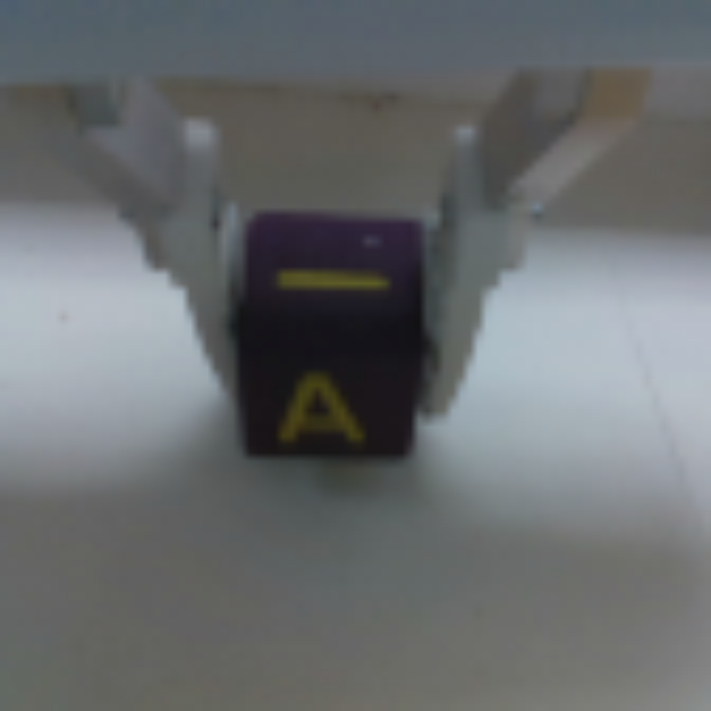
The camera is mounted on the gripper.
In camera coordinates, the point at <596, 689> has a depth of 16.9 centimeters.
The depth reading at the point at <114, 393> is 19.8 centimeters.
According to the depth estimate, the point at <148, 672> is 16.1 centimeters from the camera.
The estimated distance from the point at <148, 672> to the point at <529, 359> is 11.4 centimeters.
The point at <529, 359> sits 22.0 centimeters from the camera.
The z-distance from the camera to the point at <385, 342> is 17.2 centimeters.
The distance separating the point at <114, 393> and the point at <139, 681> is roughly 6.5 centimeters.
